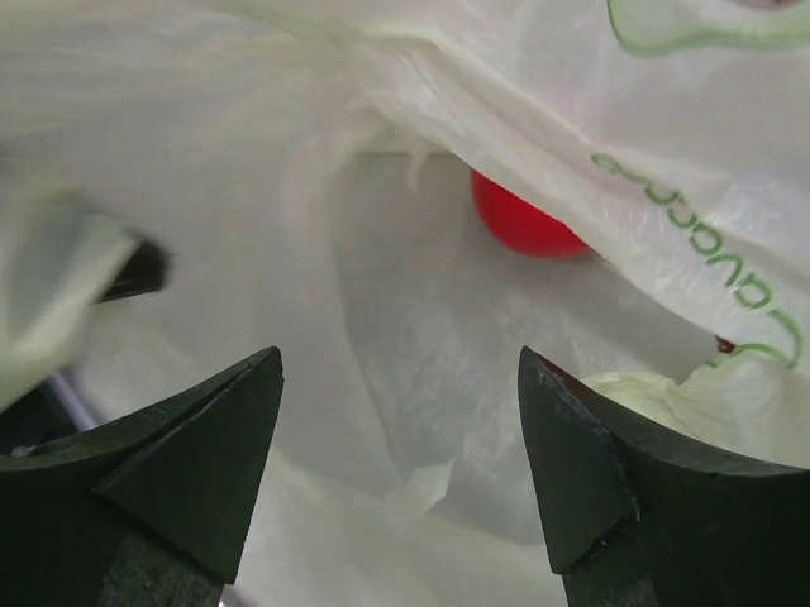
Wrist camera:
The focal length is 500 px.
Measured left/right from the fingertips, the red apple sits 0.054 metres right.
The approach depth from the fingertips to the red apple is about 0.095 metres.
